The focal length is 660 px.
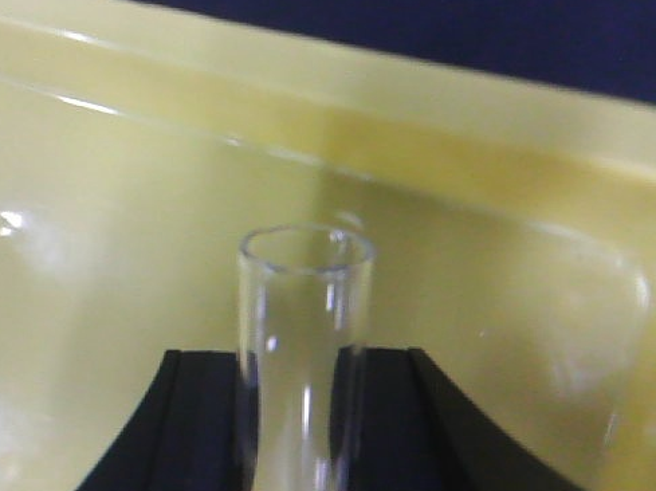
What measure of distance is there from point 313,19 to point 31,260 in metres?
0.114

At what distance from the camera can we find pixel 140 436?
0.287ft

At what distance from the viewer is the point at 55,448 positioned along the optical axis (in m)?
0.192

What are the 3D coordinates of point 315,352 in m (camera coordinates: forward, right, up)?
(0.108, -0.002, -0.017)

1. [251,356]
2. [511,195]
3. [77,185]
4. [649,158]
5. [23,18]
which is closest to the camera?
[251,356]

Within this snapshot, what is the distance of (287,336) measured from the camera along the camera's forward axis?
0.358 ft

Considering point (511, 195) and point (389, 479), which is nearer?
point (389, 479)

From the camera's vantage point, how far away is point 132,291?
0.193 meters

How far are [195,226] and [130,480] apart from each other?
0.118 m

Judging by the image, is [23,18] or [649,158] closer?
[649,158]

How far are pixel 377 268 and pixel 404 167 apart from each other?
28 millimetres

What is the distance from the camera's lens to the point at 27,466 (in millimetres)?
193

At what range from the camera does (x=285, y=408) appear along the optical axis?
0.108 meters

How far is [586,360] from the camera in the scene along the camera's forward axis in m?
0.160

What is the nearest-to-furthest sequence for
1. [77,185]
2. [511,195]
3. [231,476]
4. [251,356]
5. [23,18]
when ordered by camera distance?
[231,476]
[251,356]
[511,195]
[23,18]
[77,185]

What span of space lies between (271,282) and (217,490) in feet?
0.132

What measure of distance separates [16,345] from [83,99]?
79mm

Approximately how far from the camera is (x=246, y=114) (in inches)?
6.88

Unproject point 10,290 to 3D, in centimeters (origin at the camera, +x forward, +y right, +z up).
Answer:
(20.4, -10.0, -1.4)

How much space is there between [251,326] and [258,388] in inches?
0.45

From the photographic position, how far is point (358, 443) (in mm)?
91

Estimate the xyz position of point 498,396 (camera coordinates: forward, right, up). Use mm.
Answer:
(165, 41, -36)

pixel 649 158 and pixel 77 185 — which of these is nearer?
pixel 649 158
